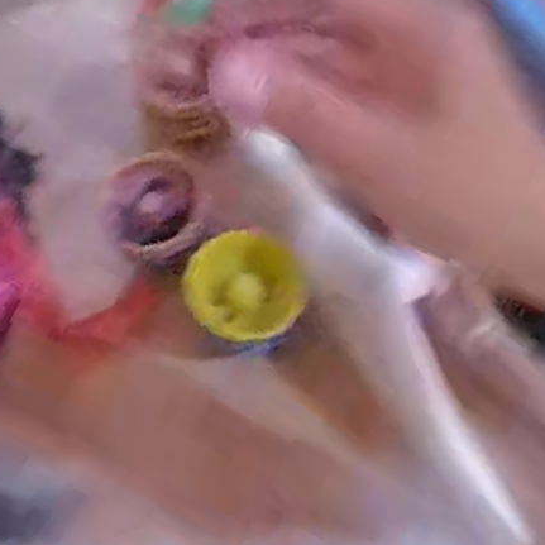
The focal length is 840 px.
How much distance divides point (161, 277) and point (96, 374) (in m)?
0.07

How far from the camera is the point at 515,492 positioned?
46.8 cm

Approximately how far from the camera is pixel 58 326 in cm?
48.8

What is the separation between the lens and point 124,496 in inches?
18.40

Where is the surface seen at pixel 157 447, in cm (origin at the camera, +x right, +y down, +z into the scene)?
(-6.4, 9.5, 47.4)

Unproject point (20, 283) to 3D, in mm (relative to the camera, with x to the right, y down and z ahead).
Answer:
(-150, 6, 500)

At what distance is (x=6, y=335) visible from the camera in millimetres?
488

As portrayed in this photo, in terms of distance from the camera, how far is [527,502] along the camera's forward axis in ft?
1.52

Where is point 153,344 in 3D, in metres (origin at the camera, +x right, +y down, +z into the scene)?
(-0.068, 0.040, 0.483)

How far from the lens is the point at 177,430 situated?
47.6 centimetres

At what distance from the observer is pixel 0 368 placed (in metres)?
0.48

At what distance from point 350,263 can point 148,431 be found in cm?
14.8

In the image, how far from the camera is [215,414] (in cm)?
47.7

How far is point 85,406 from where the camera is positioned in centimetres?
47.3
